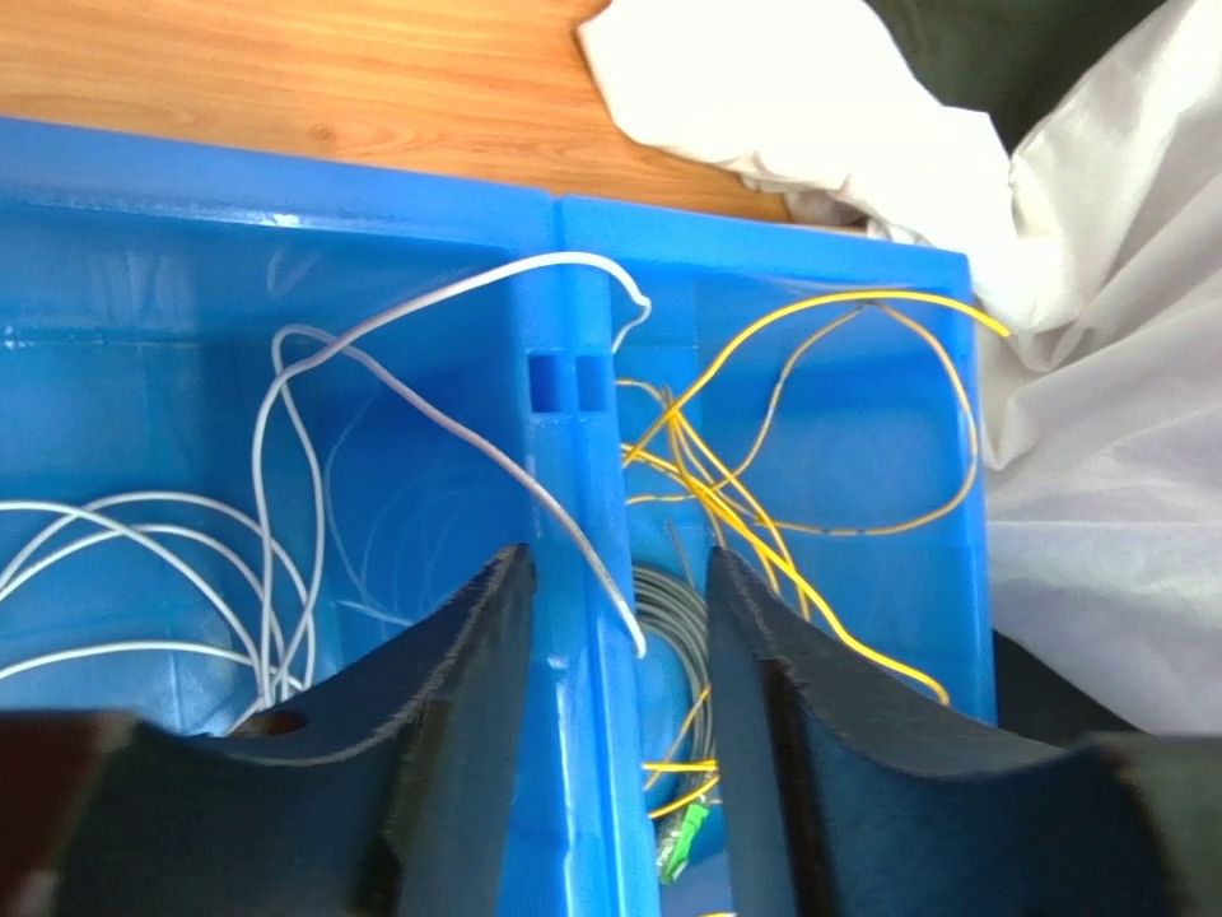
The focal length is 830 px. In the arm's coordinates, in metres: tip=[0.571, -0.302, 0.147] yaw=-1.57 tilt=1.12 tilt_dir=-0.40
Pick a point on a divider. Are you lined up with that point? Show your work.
Divider: at (573, 441)
Spot straight below the gripper: (583, 570)
Offset right in the image ≈ -0.001 m
Offset up in the image ≈ 0.025 m
Image right, in the arm's axes = (cos(yaw), sin(yaw)) = (cos(-1.57), sin(-1.57)) = (0.001, -1.000)
Image up, in the arm's axes = (-sin(yaw), cos(yaw)) = (1.000, 0.001)
Move = offset right * image right + offset up * image up = -0.001 * (0.001, -1.000) + 0.025 * (1.000, 0.001) = (0.025, 0.001) m
New position = tip + move = (0.571, -0.302) + (0.025, 0.001) = (0.596, -0.301) m
Distance to move = sqrt(0.025^2 + 0.001^2) = 0.025 m
Lined up (within 0.02 m)? 0.025 >= 0.02, so no
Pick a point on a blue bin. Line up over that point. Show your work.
Blue bin: at (83, 212)
Spot straight below the gripper: (583, 570)
Offset right in the image ≈ -0.084 m
Offset up in the image ≈ 0.049 m
Image right, in the arm's axes = (cos(yaw), sin(yaw)) = (cos(-1.57), sin(-1.57)) = (0.001, -1.000)
Image up, in the arm's axes = (-sin(yaw), cos(yaw)) = (1.000, 0.001)
Move = offset right * image right + offset up * image up = -0.084 * (0.001, -1.000) + 0.049 * (1.000, 0.001) = (0.049, 0.084) m
New position = tip + move = (0.571, -0.302) + (0.049, 0.084) = (0.620, -0.218) m
Distance to move = sqrt(0.049^2 + 0.084^2) = 0.097 m
Lined up before moving (within 0.02 m)? 0.097 >= 0.02, so no
